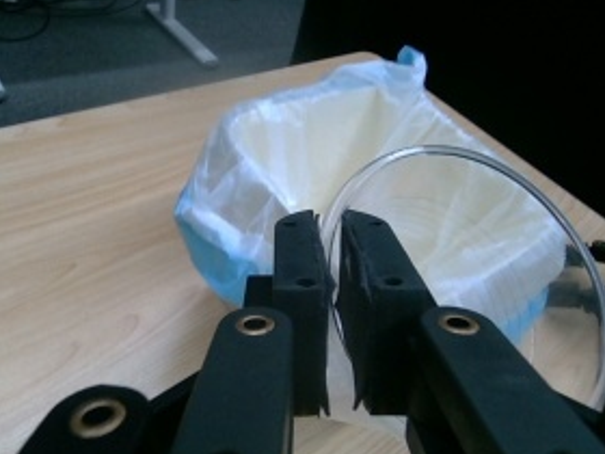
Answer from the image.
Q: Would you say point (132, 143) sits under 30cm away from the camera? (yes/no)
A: No.
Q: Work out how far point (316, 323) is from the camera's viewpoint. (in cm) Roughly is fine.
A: About 8cm.
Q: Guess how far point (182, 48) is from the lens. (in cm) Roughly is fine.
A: About 183cm.
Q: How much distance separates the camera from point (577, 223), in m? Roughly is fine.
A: About 0.54m.
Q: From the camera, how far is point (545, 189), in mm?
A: About 575mm.
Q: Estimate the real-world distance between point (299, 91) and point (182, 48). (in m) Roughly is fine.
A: About 1.71m.
